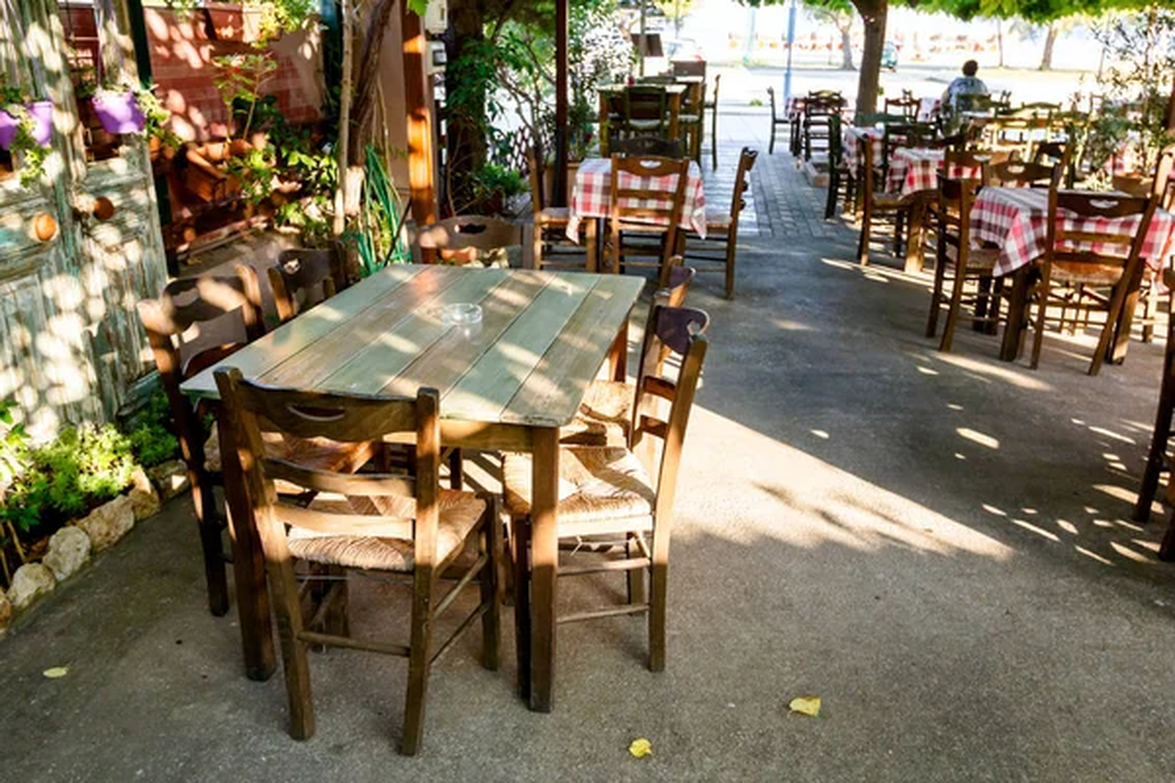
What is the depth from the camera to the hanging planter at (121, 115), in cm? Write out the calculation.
Edges: (94, 112), (143, 112)
True size across the view ≈ 18.2 cm
Size in the image = 143 − 94 = 49 px
Focal length ≈ 970 px
Distance = focal length × true size / size in the image = 970 × 18.2 / 49 = 360.3 cm
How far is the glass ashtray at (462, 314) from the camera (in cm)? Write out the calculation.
Edges: (441, 314), (483, 314)
True size across the view ≈ 13.2 cm
Size in the image = 483 − 441 = 42 px
Distance = focal length × true size / size in the image = 970 × 13.2 / 42 = 304.9 cm
